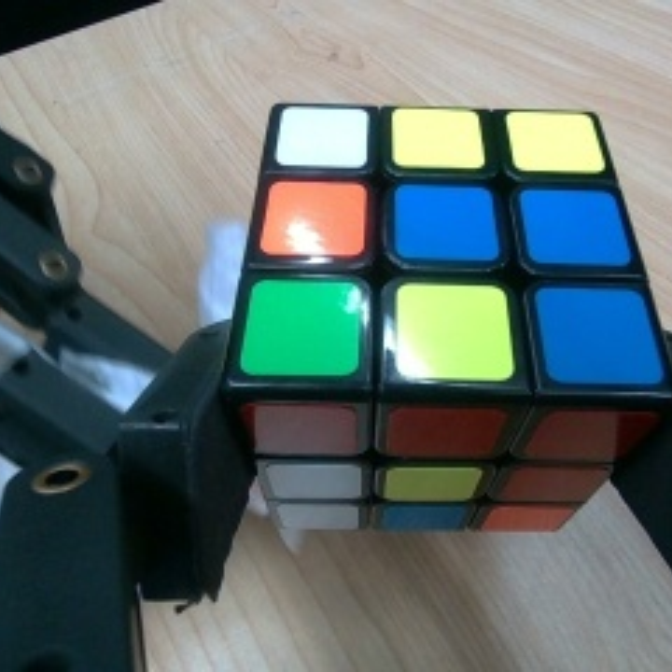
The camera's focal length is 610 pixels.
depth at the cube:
2.9 in
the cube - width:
1.9 in
